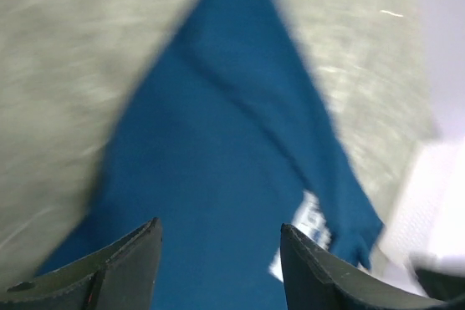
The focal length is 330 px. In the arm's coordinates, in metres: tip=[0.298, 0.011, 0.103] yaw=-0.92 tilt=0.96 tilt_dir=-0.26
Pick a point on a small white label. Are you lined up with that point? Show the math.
Small white label: at (309, 221)
Going straight down, the gripper lands at: (119, 184)
Gap right in the image ≈ 0.264 m
Gap up in the image ≈ -0.121 m
Image right, in the arm's axes = (cos(yaw), sin(yaw)) = (cos(-0.92), sin(-0.92)) = (0.606, -0.796)
Image up, in the arm's axes = (-sin(yaw), cos(yaw)) = (0.796, 0.606)
Move = gap right × image right + gap up × image up = 0.264 × (0.606, -0.796) + (-0.121) × (0.796, 0.606) = (0.064, -0.283) m
Target = tip + move = (0.298, 0.011) + (0.064, -0.283) = (0.362, -0.272) m
Distance to move = √(0.064² + (-0.283)²) = 0.290 m
Lined up (within 0.02 m)? 0.290 ≥ 0.02, so no
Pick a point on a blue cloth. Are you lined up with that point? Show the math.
Blue cloth: at (222, 139)
Going straight down, the gripper lands at: (119, 184)
Gap right in the image ≈ 0.094 m
Gap up in the image ≈ 0.014 m
Image right, in the arm's axes = (cos(yaw), sin(yaw)) = (cos(-0.92), sin(-0.92)) = (0.606, -0.796)
Image up, in the arm's axes = (-sin(yaw), cos(yaw)) = (0.796, 0.606)
Move = gap right × image right + gap up × image up = 0.094 × (0.606, -0.796) + 0.014 × (0.796, 0.606) = (0.068, -0.066) m
Target = tip + move = (0.298, 0.011) + (0.068, -0.066) = (0.366, -0.055) m
Distance to move = √(0.068² + (-0.066)²) = 0.095 m
Lined up (within 0.02 m)? 0.095 ≥ 0.02, so no
